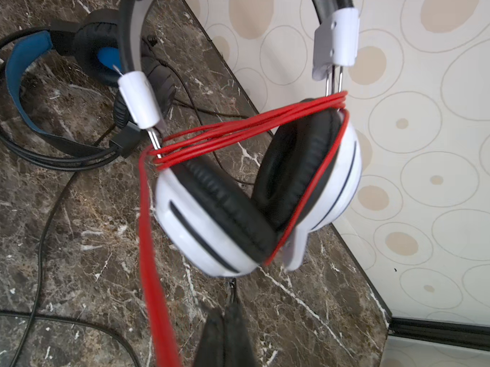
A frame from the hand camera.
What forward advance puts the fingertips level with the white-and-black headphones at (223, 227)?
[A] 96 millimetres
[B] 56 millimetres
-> B
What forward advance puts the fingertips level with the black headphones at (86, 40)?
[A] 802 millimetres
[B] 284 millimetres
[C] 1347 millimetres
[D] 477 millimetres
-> B
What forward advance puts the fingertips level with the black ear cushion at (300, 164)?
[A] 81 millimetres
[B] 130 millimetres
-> A
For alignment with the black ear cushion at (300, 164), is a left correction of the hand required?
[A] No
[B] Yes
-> A
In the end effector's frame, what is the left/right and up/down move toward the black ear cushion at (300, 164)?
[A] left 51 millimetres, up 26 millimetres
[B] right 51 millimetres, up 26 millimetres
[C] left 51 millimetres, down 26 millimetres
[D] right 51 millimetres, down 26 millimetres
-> B
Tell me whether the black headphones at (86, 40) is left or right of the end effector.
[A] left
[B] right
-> A
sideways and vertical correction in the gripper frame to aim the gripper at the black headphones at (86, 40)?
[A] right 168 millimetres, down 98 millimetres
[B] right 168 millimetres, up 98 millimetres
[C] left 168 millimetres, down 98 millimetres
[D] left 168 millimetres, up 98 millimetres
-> D
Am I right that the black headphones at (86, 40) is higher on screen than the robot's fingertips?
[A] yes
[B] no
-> A
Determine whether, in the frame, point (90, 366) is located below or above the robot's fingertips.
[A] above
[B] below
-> B
